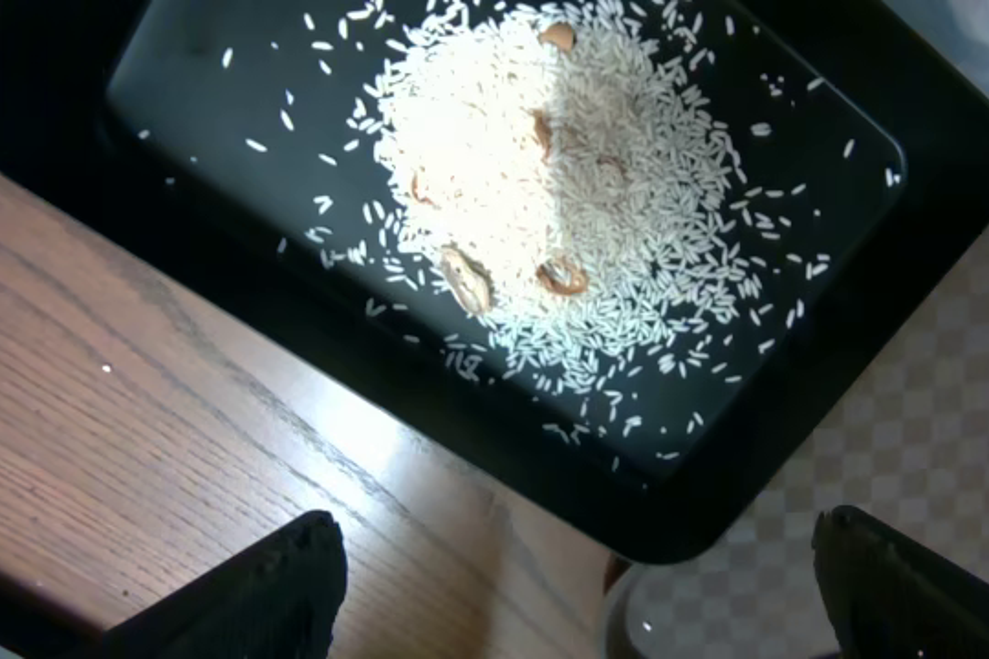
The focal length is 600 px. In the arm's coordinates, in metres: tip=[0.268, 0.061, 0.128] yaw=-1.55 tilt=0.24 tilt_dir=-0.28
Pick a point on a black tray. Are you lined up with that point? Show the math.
Black tray: at (654, 511)
Going straight down, the gripper lands at: (549, 337)
Offset right in the picture ≈ 0.042 m
Offset up in the picture ≈ -0.069 m
Picture right, in the arm's axes = (cos(yaw), sin(yaw)) = (cos(-1.55), sin(-1.55)) = (0.021, -1.000)
Picture up, in the arm's axes = (-sin(yaw), cos(yaw)) = (1.000, 0.021)
Move = offset right · picture right + offset up · picture up = 0.042 · (0.021, -1.000) + (-0.069) · (1.000, 0.021) = (-0.068, -0.043) m
New position = tip + move = (0.268, 0.061) + (-0.068, -0.043) = (0.200, 0.018) m
Length of the move = √((-0.068)² + (-0.043)²) = 0.080 m
Lined up (within 0.02 m)? 0.080 ≥ 0.02, so no
